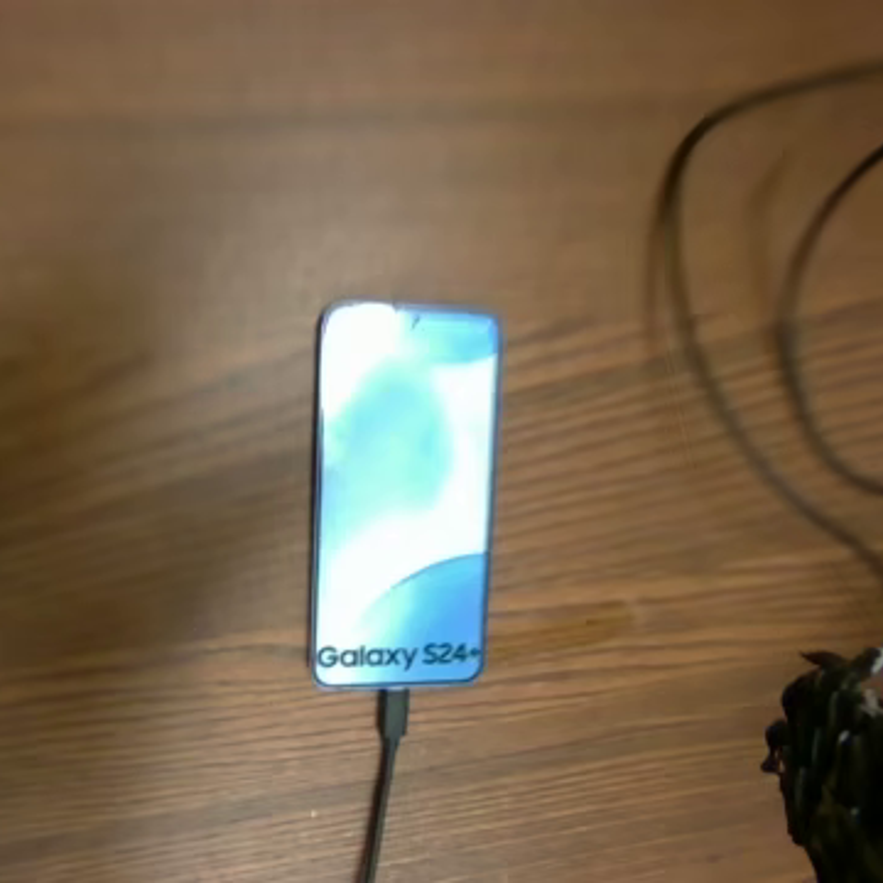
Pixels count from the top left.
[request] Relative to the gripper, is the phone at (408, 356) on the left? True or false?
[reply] false
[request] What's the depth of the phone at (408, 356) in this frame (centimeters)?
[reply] approximately 32.5 cm
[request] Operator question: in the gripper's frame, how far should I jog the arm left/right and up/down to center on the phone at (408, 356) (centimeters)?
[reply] right: 2.3 cm, then down: 3.9 cm
